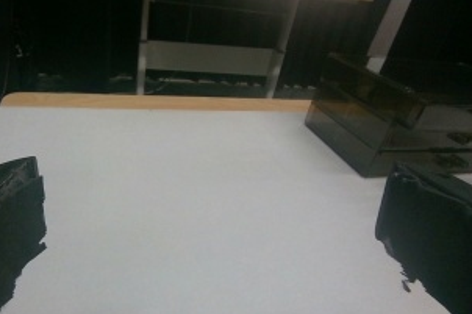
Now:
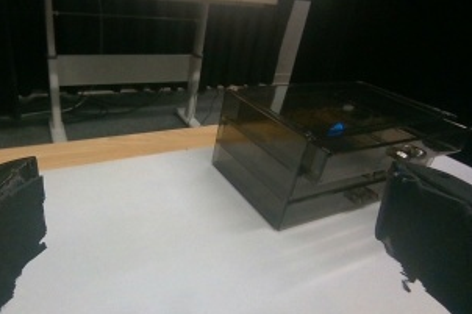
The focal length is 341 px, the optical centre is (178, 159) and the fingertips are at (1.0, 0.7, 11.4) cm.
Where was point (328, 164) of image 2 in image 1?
[425, 114]
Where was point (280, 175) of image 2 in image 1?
[373, 127]
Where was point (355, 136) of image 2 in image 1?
[455, 96]
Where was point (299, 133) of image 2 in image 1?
[397, 87]
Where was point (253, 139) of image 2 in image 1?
[350, 97]
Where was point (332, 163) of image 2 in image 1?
[428, 113]
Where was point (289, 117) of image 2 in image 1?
[388, 77]
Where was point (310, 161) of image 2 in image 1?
[406, 113]
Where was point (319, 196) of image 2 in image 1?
[409, 152]
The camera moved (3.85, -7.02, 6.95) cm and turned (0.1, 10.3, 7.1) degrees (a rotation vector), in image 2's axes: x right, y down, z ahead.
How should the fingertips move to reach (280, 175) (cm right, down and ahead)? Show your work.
In image 1: (373, 127)
Lens distortion: small
Corrected for the turn = (373, 127) rotated by (-0.1, -10.3, -7.1) degrees = (294, 112)
Shift in y = 112 - 175 = -63 px
Pixels from centre = 112 - 159 = -47 px
Depth = (focal length × move down - pixels from centre × move ahead) / shift = (341 × (-7.02) - (-47) × 6.95) / (-63) = (-2393.82 - (-326.65)) / (-63) = -2067.17 / (-63) = 32.8 cm
Right of the camera = (x - centre x) × depth / focal length = (280 - 178) × 32.8 / 341 = 9.8 cm
Down from the camera = (y - centre y) × depth / focal length = (175 - 159) × 32.8 / 341 = 1.5 cm
Offset = (right, down, depth) - fingertips = (9.8, 1.5, 32.8) - (1.0, 0.7, 11.4) = (8.8, 0.8, 21.4) cm
Between the fingers? no
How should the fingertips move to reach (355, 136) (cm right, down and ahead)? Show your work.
In image 1: (455, 96)
Lens distortion: small
Corrected for the turn = (455, 96) rotated by (-0.1, -10.3, -7.1) degrees = (357, 77)
Shift in y = 77 - 136 = -59 px
Pixels from centre = 77 - 159 = -82 px
Depth = (focal length × move down - pixels from centre × move ahead) / shift = (341 × (-7.02) - (-82) × 6.95) / (-59) = (-2393.82 - (-569.9)) / (-59) = -1823.92 / (-59) = 30.9 cm
Right of the camera ≈ 16.3 cm
Down from the camera ≈ -2.1 cm
Offset = (right, down, depth) - fingertips = (16.3, -2.1, 30.9) - (1.0, 0.7, 11.4) = (15.3, -2.8, 19.5) cm
Between the fingers? no
